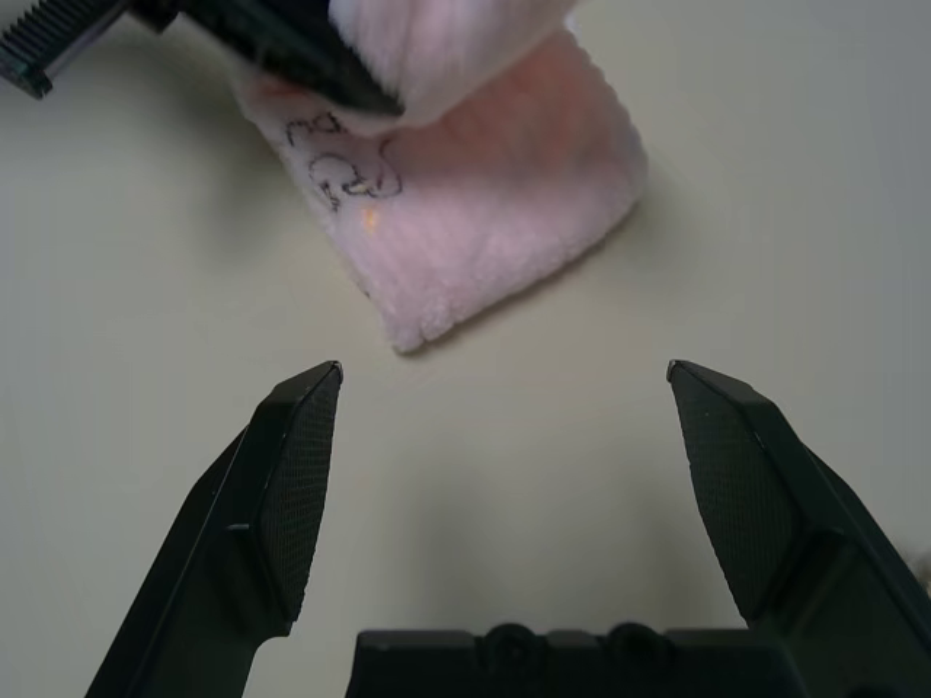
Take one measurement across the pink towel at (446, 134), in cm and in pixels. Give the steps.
Actual size ≈ 13.0 cm
Opposite edges: (319, 215), (581, 49)
Size in pixels = sqrt((581 - 319)^2 + (215 - 49)^2) = 310 px
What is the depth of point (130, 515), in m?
0.21
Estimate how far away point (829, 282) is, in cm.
25.5
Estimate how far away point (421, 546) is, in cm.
21.3
